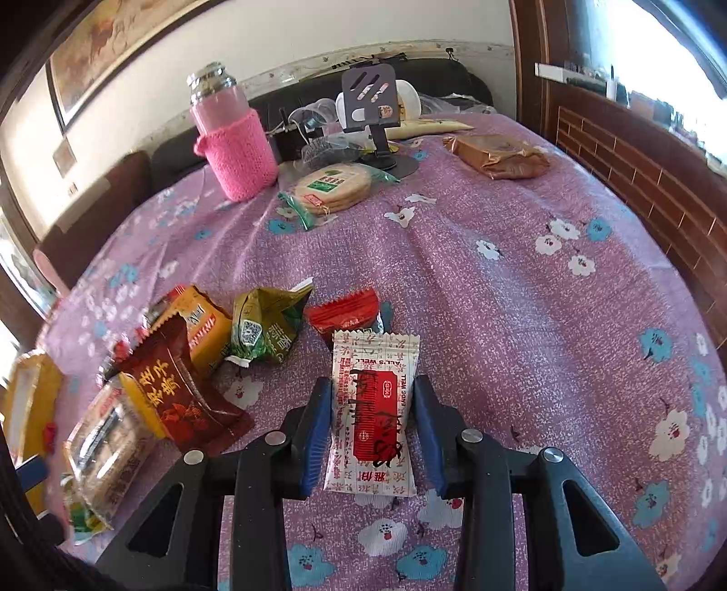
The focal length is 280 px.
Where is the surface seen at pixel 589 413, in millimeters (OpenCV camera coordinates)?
(99, 45, 93)

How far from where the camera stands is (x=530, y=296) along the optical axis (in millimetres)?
139

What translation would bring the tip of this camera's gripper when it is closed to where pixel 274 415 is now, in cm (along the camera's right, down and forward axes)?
(-5.1, 1.6, 0.2)

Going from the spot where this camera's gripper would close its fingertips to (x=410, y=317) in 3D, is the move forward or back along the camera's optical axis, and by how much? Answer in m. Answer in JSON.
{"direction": "forward", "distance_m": 0.019}

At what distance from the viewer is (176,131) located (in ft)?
3.666

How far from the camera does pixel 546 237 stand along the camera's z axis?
0.162m

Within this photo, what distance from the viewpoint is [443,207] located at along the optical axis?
204mm

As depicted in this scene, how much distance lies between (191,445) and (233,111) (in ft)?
1.046

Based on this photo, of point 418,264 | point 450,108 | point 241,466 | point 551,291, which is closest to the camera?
point 241,466

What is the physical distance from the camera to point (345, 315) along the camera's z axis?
143 mm

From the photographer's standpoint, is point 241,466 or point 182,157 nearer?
point 241,466

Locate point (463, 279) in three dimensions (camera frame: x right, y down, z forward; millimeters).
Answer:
(53, -19, 155)

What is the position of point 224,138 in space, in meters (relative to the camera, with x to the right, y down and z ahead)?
(-0.163, -0.194, 0.236)

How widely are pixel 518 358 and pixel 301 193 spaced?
22.9cm

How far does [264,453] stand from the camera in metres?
0.068

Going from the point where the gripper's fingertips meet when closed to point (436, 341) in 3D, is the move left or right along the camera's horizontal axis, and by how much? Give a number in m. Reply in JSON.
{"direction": "right", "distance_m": 0.032}

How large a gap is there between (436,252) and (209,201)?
0.357 metres

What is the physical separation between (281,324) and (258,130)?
262mm

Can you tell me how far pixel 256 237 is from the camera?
22.2cm

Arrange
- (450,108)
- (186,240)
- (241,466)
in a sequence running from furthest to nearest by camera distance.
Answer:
(450,108) > (186,240) > (241,466)

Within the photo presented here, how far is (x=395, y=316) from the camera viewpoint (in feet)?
0.497

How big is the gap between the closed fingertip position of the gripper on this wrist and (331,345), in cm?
3.1

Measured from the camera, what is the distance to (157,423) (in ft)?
0.364

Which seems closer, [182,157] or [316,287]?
[316,287]

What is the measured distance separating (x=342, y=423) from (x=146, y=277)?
0.930 ft

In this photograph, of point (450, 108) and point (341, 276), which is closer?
point (341, 276)

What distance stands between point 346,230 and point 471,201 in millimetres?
104
